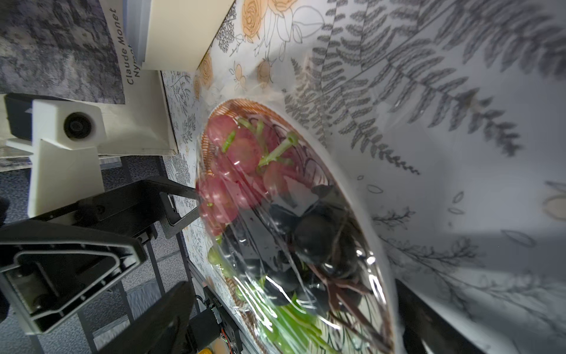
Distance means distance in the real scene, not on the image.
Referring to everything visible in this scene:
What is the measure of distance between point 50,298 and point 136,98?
1.114 feet

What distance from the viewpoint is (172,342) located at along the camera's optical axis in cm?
8.2

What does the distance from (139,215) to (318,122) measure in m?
0.20

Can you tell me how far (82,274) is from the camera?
0.12 m

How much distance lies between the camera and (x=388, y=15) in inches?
3.30

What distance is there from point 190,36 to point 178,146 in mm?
268

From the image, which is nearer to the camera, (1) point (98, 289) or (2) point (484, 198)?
(2) point (484, 198)

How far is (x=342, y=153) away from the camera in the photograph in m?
0.12

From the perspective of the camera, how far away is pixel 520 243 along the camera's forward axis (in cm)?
6.9

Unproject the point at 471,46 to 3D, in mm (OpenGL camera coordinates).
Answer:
(64, 42, -68)

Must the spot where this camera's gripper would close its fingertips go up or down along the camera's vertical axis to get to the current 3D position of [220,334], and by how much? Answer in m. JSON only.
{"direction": "down", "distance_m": 0.264}

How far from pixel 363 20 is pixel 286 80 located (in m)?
0.06

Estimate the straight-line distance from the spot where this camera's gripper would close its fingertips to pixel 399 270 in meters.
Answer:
0.06

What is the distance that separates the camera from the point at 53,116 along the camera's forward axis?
0.14 m

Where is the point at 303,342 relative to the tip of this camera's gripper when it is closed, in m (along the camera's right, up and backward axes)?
(0.009, -0.034, -0.015)

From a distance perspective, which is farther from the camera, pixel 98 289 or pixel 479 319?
pixel 98 289

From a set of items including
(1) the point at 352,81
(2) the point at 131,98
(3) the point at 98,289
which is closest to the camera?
(1) the point at 352,81

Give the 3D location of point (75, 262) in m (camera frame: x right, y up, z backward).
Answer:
(-0.133, -0.049, -0.125)

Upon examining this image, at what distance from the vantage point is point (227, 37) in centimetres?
18.2

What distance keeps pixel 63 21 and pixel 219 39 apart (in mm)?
262

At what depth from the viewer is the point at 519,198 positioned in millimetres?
67

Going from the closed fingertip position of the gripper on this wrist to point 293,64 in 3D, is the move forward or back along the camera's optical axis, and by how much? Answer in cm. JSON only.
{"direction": "forward", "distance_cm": 3.3}

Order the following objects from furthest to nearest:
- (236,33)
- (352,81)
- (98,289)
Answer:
(236,33) → (98,289) → (352,81)

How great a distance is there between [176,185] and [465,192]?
0.757ft

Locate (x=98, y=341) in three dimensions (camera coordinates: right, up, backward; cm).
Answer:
(-57.6, -46.5, -60.7)

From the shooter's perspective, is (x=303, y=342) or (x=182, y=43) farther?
(x=182, y=43)

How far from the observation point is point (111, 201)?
0.601 feet
